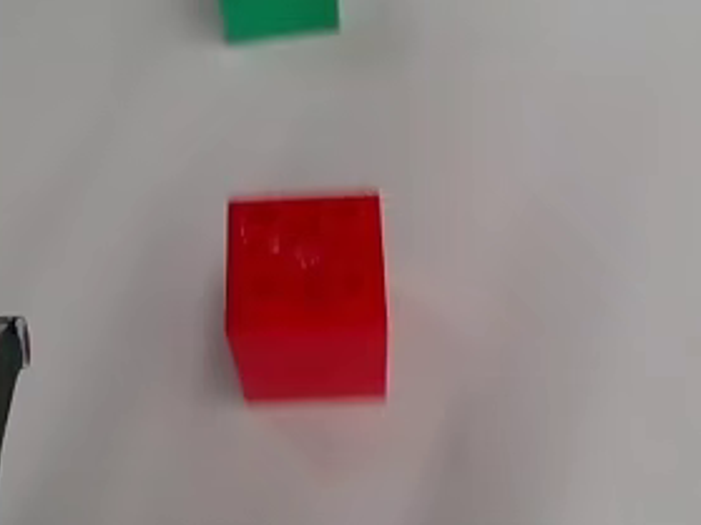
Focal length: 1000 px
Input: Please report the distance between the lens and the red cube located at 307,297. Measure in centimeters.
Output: 19 centimeters
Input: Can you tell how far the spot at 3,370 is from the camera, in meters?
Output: 0.09 meters
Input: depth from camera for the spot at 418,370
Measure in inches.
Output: 9 inches
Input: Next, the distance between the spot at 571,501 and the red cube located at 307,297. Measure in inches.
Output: 3 inches
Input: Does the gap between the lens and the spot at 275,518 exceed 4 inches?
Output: yes
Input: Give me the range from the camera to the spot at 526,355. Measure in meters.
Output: 0.22 meters
